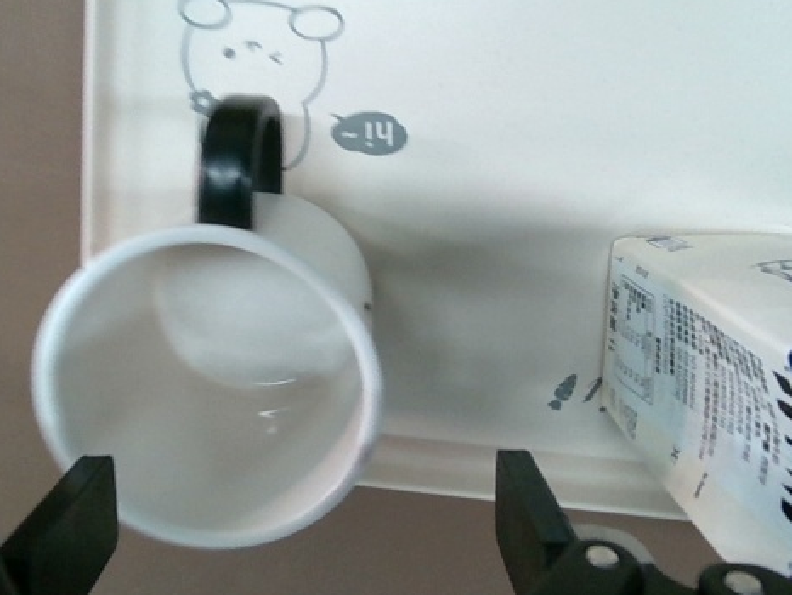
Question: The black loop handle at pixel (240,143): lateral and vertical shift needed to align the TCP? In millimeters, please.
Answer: 19 millimetres left; 81 millimetres up

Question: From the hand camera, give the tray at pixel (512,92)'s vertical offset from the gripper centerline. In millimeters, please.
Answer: 102 millimetres up

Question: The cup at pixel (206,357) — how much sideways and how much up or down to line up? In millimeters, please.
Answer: 46 millimetres left; 1 millimetre up

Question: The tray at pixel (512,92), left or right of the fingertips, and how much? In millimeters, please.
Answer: 69 millimetres right

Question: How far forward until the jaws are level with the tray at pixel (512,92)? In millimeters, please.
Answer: 85 millimetres

